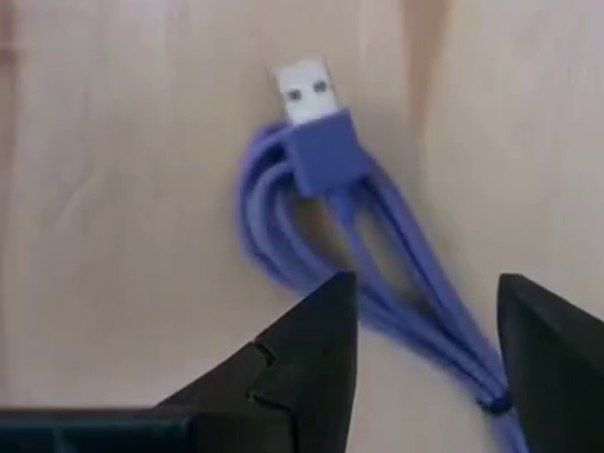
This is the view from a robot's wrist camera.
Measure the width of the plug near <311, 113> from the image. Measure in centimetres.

1.1

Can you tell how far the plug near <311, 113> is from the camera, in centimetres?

11.6

